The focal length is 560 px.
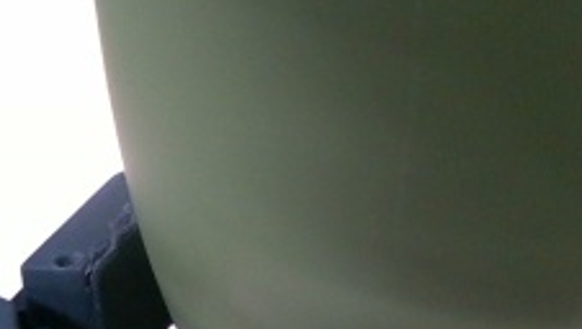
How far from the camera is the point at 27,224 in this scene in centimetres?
31.9

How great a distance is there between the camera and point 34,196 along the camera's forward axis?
1.097ft

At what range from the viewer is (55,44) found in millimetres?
444

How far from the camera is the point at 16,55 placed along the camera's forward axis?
437mm

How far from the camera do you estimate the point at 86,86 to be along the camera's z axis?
40.3 cm

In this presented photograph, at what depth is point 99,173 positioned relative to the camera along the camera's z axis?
0.342 m

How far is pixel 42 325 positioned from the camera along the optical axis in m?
0.073

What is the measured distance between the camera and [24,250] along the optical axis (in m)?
0.307
